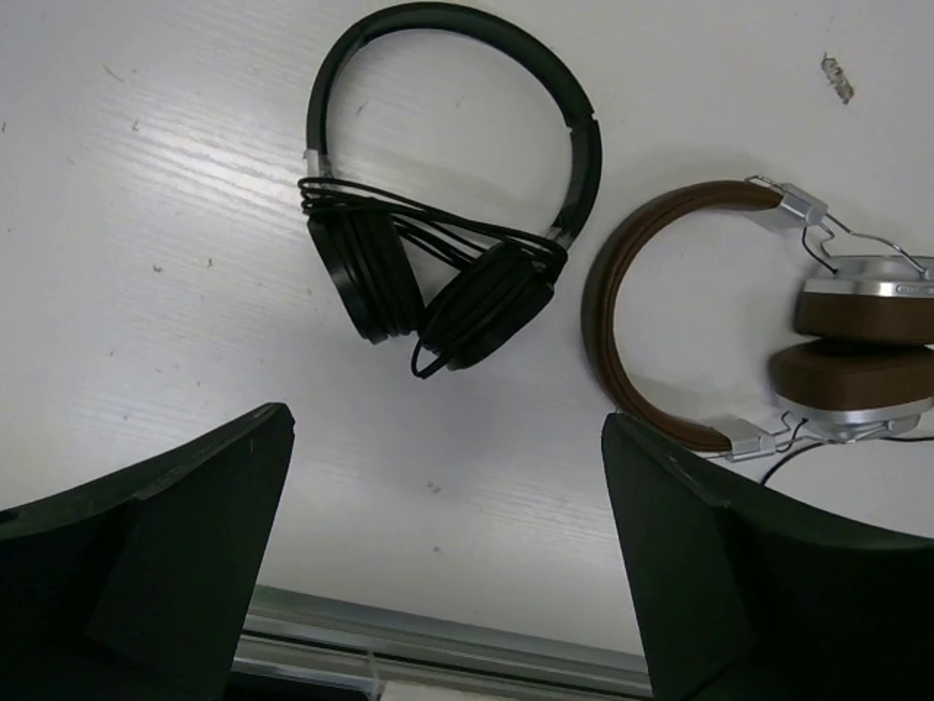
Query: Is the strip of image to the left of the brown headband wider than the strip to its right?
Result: Yes
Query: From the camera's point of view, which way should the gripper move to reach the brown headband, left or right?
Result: Right
